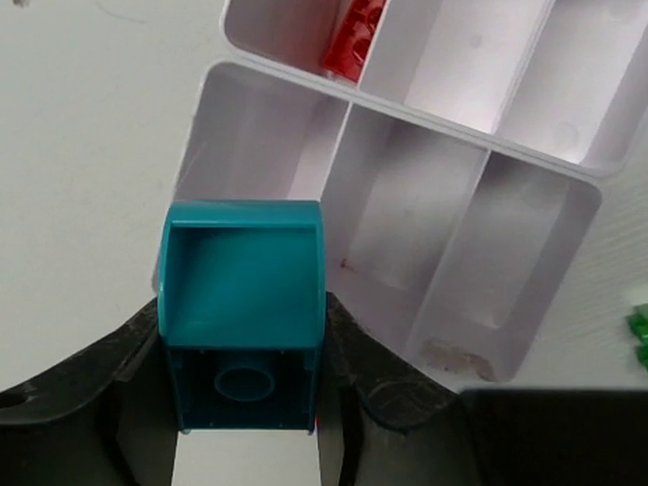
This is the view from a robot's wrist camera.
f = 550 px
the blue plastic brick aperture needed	3.3 cm
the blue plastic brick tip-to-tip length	5.4 cm
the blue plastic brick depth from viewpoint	11.8 cm
